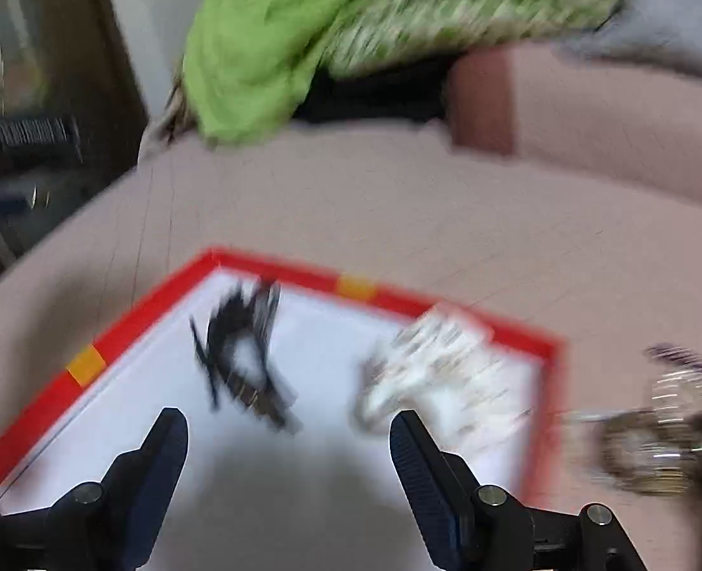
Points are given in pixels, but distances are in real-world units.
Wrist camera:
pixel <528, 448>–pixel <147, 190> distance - 21.2 in
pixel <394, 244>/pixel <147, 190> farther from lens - Pixel <147, 190>
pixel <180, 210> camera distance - 16.3 in
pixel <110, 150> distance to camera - 36.2 in
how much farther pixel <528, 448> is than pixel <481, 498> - 3.5 in
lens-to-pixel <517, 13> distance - 17.4 in
